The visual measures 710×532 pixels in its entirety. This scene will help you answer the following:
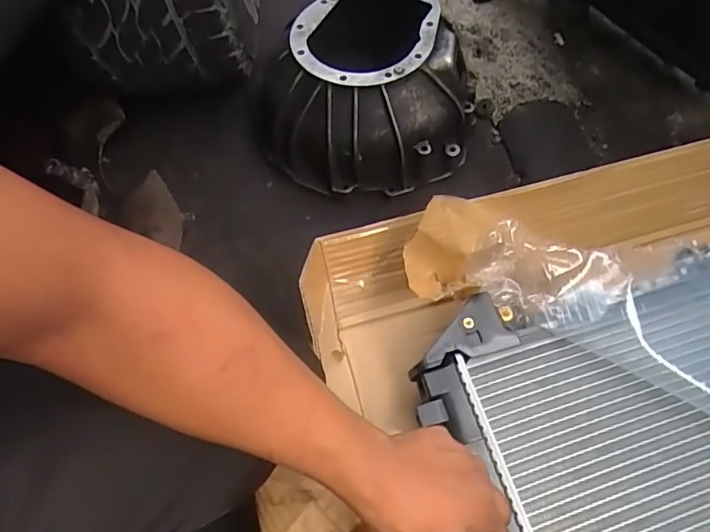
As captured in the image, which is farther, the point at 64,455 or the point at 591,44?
the point at 591,44

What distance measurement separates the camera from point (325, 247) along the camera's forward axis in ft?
1.76

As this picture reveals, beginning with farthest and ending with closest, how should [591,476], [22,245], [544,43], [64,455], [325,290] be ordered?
[544,43] > [325,290] > [591,476] > [64,455] > [22,245]

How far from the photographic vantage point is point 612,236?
0.60 meters

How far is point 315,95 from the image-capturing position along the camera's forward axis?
2.469 ft

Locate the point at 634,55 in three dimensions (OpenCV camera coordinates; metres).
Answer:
(0.556, -0.418, 0.970)

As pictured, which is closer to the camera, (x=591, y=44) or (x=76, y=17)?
(x=76, y=17)

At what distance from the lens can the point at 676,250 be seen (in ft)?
1.90

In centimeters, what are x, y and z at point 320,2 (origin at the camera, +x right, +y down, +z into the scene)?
(-5.5, -42.5, 80.1)

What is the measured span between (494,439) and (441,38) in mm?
594

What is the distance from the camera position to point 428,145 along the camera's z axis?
778 millimetres

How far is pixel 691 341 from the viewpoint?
512 millimetres

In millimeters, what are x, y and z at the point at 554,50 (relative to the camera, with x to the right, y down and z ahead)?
(391, -425, 964)

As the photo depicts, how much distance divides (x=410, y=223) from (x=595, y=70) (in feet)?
2.21

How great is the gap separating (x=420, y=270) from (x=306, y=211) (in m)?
0.39

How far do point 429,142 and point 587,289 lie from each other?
37.9 centimetres

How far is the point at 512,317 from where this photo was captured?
1.834 feet

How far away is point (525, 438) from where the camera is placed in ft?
1.54

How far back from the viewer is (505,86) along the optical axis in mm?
911

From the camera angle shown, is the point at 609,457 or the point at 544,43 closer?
the point at 609,457

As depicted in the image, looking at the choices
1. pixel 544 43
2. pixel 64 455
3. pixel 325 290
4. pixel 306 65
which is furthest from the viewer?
pixel 544 43

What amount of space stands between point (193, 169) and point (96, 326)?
2.242 feet

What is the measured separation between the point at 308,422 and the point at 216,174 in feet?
2.16
